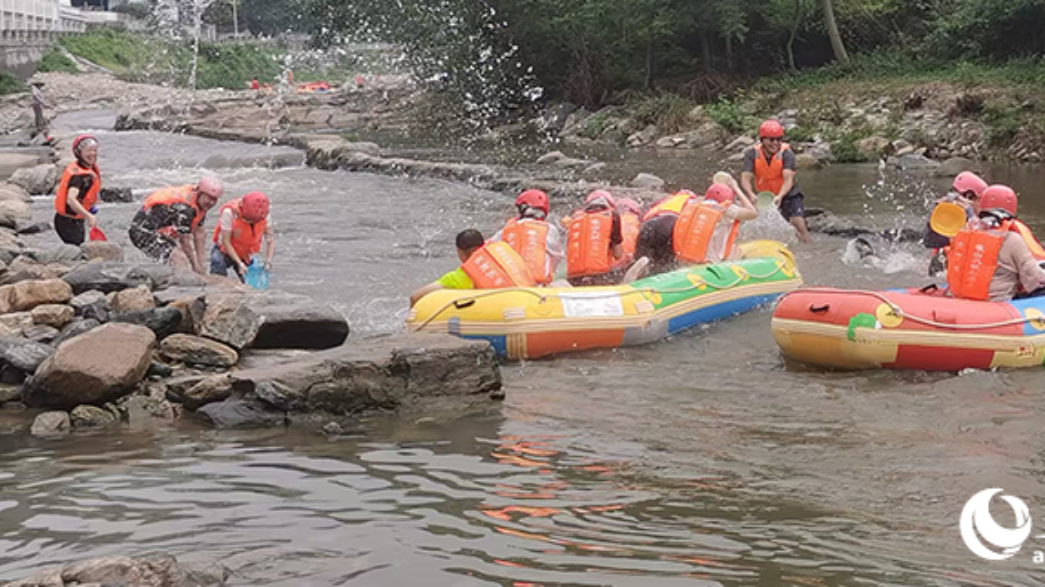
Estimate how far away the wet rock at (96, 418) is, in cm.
674.2
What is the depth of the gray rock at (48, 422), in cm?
659.8
